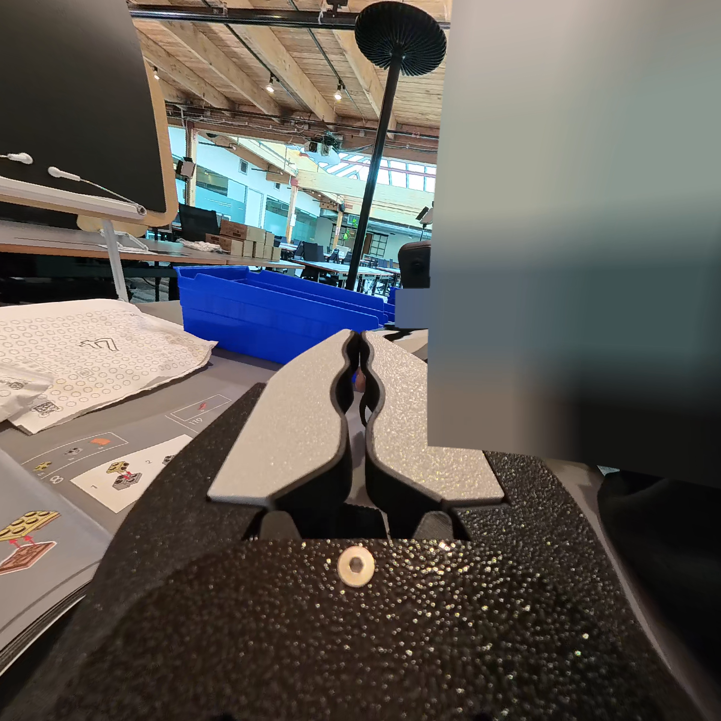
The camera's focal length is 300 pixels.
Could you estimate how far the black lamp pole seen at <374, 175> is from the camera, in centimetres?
148.2 cm
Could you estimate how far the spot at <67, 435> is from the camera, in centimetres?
22.5 cm
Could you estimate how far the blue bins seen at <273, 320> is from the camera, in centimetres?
41.1 cm
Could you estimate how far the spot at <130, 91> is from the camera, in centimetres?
42.5 cm
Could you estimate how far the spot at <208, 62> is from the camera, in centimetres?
447.6 cm
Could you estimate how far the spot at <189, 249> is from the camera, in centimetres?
235.9 cm
